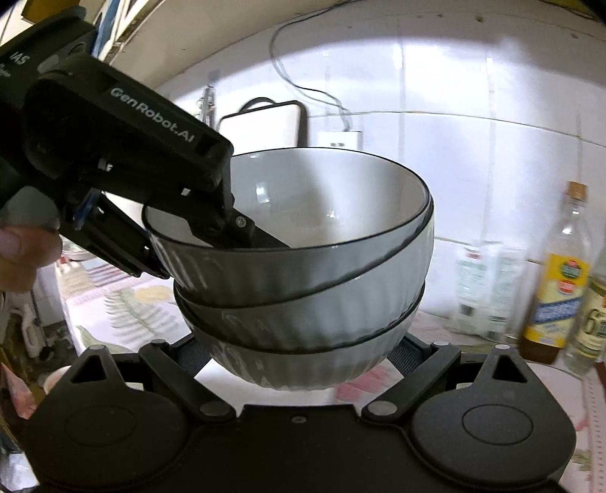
- If you measured from the camera, would pixel 332,450 or pixel 504,218 be closer?
= pixel 332,450
- If you measured from the camera, would pixel 355,39 or pixel 528,165 be closer?
= pixel 528,165
- If you measured from the camera, would pixel 94,306 or pixel 517,321 be closer?
= pixel 517,321
- Range to pixel 110,334 (inches)? Number only.
= 15
- How distant is pixel 94,306 from pixel 355,39 (inches)? Number only.
= 28
